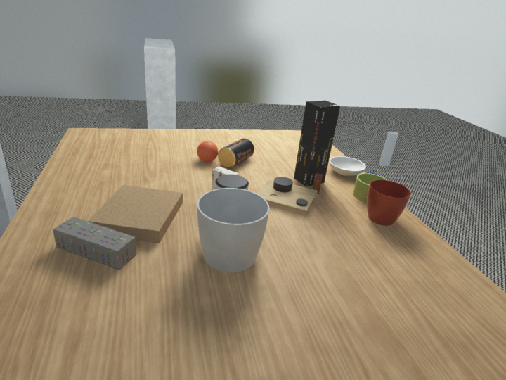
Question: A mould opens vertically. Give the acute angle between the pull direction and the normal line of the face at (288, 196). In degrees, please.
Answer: approximately 0 deg

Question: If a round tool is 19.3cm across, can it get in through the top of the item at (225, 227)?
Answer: no

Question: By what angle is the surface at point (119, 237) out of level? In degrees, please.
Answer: approximately 0 deg

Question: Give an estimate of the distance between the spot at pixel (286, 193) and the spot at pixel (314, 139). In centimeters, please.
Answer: approximately 16.8cm

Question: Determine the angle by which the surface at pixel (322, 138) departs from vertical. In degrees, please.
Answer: approximately 0 deg

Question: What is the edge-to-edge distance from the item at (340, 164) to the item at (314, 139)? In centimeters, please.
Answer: approximately 6.1cm

